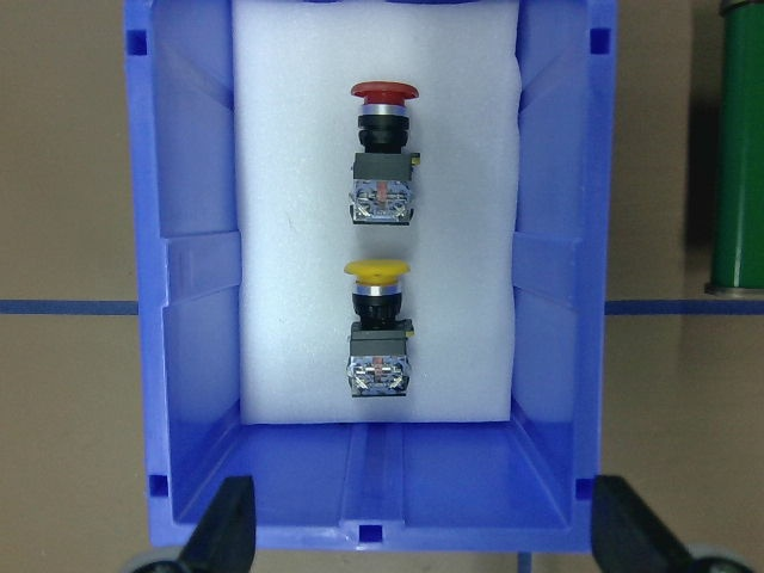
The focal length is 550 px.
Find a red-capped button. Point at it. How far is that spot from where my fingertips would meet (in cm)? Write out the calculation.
Where the fingertips would meet: at (427, 486), depth ≈ 16.0 cm
Red-capped button: at (375, 92), depth ≈ 31.2 cm
Forward = object depth - fingertip depth = 31.2 - 16.0 = 15.2 cm
Right of the fingertips ≈ -1.9 cm
Down from the fingertips ≈ -16.8 cm
Total distance = √(forward² + right² + down²) = √(15.2² + (-1.9)² + (-16.8)²) = 22.7 cm
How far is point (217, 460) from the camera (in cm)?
31.5
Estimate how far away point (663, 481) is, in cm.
39.6
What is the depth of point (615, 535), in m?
0.13
